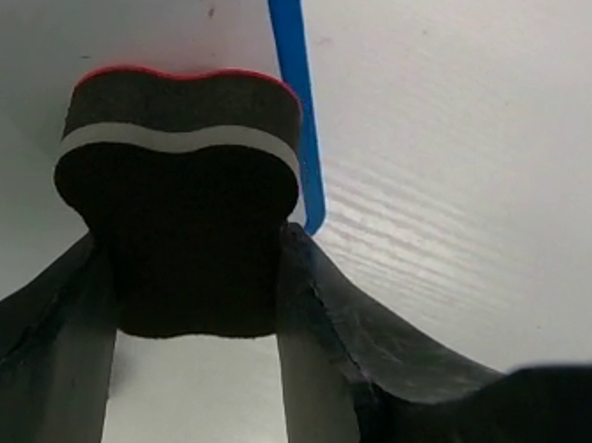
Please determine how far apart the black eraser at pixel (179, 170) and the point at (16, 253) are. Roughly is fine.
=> 13 cm
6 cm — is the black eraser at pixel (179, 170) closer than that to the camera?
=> no
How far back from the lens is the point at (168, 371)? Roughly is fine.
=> 23 cm
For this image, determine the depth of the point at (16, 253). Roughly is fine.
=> 23 cm
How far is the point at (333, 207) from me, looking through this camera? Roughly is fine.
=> 24 cm
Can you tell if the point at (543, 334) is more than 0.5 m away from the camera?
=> no
